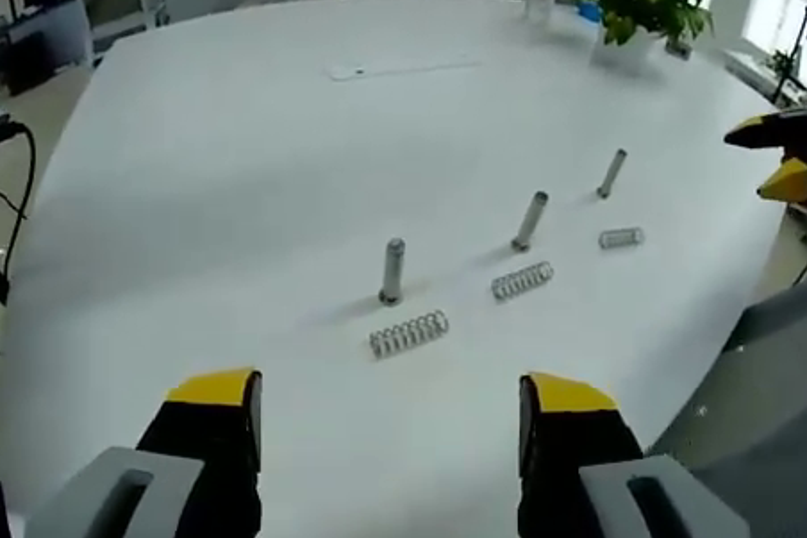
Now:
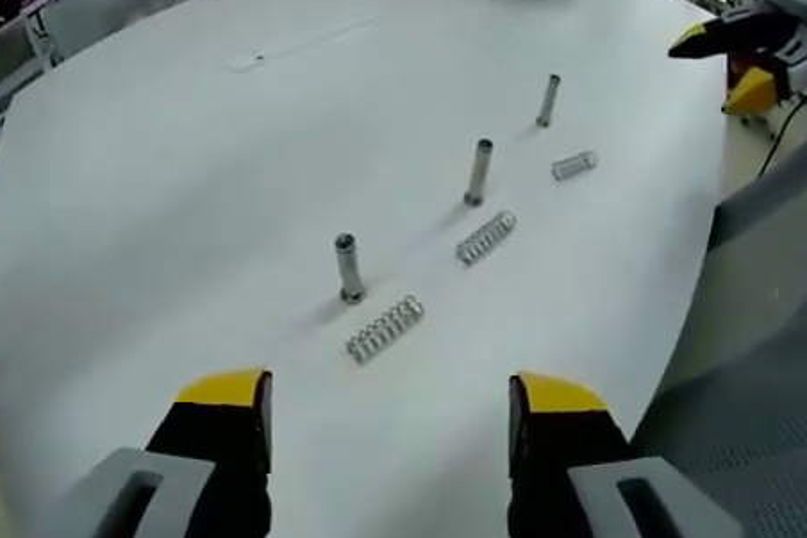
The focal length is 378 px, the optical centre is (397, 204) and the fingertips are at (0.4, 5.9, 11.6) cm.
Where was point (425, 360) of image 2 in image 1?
[442, 371]
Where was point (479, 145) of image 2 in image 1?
[536, 196]
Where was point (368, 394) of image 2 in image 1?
[383, 389]
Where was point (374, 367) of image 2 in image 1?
[391, 365]
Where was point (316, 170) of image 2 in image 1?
[385, 184]
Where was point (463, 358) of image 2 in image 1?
[471, 378]
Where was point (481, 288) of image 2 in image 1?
[507, 322]
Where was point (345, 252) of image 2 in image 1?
[394, 255]
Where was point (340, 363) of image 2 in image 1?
[360, 354]
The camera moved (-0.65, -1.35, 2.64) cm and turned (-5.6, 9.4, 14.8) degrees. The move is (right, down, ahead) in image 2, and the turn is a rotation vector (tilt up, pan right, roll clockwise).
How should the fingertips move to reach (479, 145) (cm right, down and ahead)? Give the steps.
Same point in image 1: (536, 196)
Lens distortion: too large to triangulate
Depth ≈ 26.3 cm
Right of the camera = (x - centre x) × depth / focal length = (479 - 397) × 26.3 / 378 = 5.7 cm
Down from the camera = (y - centre y) × depth / focal length = (145 - 204) × 26.3 / 378 = -4.1 cm
Offset = (right, down, depth) - fingertips = (5.7, -4.1, 26.3) - (0.4, 5.9, 11.6) = (5.3, -10.0, 14.7) cm
Between the fingers? no
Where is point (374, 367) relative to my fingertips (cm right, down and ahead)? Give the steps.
Same point in image 1: (391, 365)
Lens distortion: small
Corrected for the turn = (391, 365) rotated by (5.6, -9.4, -14.8) degrees = (366, 328)
Shift in y = 328 - 367 = -39 px
Pixels from centre = 328 - 204 = 124 px
Depth = (focal length × move down - pixels from centre × move ahead) / shift = (378 × (-1.35) - 124 × 2.64) / (-39) = (-510.3 - 327.36) / (-39) = -837.66 / (-39) = 21.5 cm
Right of the camera ≈ -1.4 cm
Down from the camera ≈ 9.9 cm
Offset = (right, down, depth) - fingertips = (-1.4, 9.9, 21.5) - (0.4, 5.9, 11.6) = (-1.8, 4.0, 9.9) cm
Between the fingers? no
